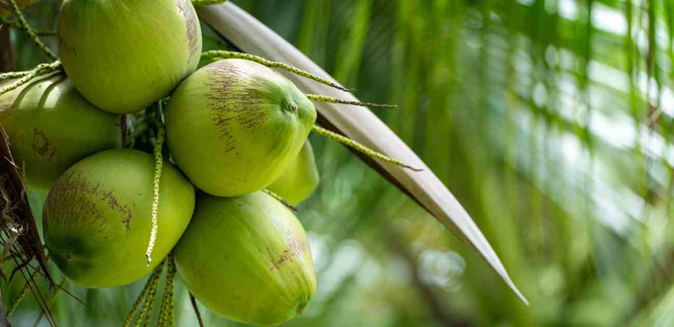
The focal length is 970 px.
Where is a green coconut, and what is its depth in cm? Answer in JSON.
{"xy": [236, 126], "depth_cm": 123.3}
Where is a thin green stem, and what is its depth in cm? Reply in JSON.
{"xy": [270, 65], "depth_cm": 131.1}
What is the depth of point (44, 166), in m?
1.34
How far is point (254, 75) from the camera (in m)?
1.26
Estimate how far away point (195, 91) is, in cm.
127.2
